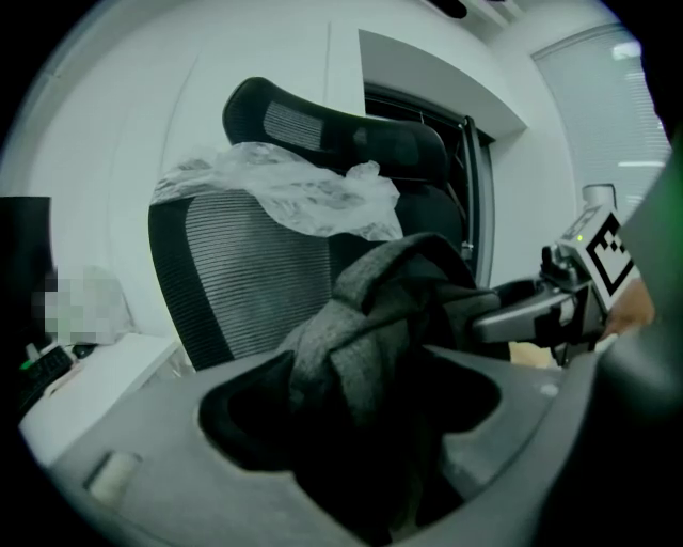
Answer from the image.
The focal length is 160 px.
How far from the camera would you say point (x=479, y=204) is?
=> 76.8 cm
depth of point (x=467, y=250)
=> 84.8 cm
Camera distance of point (x=401, y=149)?
=> 22.8 cm
If you measured straight from point (x=467, y=250) to point (x=413, y=136) with a ruler, what would you get?
=> 88.9 cm
What's the distance between point (x=479, y=204) and point (x=475, y=246)?
=> 25.8 cm
What's the depth of point (x=490, y=284) in this frame?
=> 110.6 cm
Which is nearer to the camera, would you say: point (x=413, y=136) or point (x=475, y=246)?
=> point (x=413, y=136)
How far away from the viewer does point (x=471, y=243) sit?
=> 85.5 cm
